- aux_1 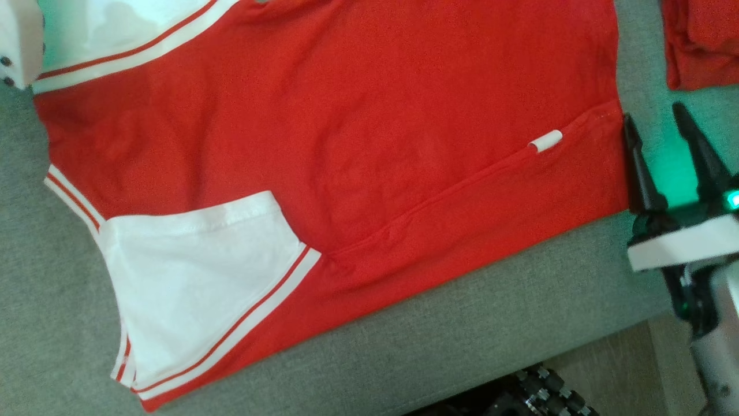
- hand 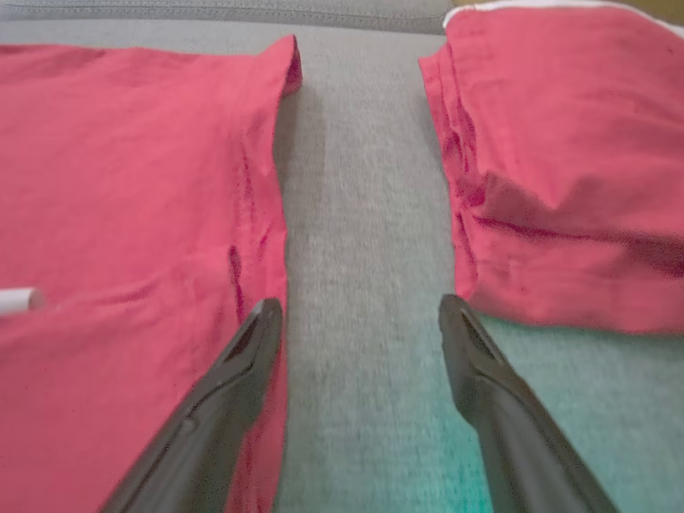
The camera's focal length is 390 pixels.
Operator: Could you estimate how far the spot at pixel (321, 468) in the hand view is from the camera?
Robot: Looks like 8.7 centimeters.
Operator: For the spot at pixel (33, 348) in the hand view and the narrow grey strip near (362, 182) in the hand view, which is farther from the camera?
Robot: My answer is the narrow grey strip near (362, 182) in the hand view.
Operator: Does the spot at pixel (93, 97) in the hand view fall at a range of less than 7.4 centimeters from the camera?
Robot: no
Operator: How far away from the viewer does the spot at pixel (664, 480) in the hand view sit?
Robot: It's 8.9 centimeters away.
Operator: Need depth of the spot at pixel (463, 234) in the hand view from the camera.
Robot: About 13.3 centimeters from the camera.
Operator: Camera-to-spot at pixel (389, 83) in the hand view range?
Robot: 21.2 centimeters.
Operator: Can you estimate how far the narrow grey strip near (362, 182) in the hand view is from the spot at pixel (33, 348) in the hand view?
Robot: The distance is about 11.4 centimeters.
